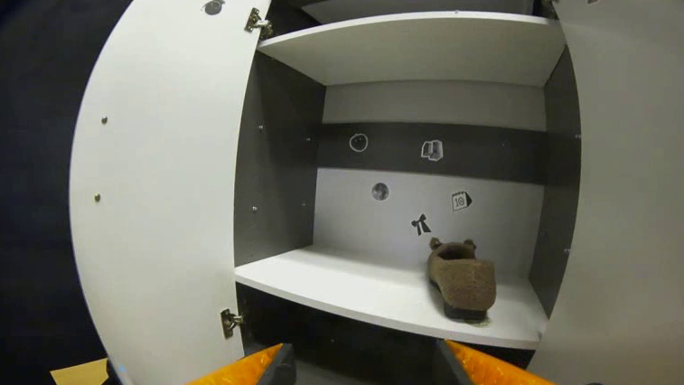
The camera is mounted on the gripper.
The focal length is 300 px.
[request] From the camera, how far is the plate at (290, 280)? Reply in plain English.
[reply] I can't answer that: there isn't a plate in the photo.
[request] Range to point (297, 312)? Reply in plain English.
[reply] About 625 millimeters from the camera.
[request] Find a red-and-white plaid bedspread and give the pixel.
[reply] The camera can't see the red-and-white plaid bedspread from here.
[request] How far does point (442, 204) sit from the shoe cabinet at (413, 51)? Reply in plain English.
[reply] The distance is about 342 millimeters.
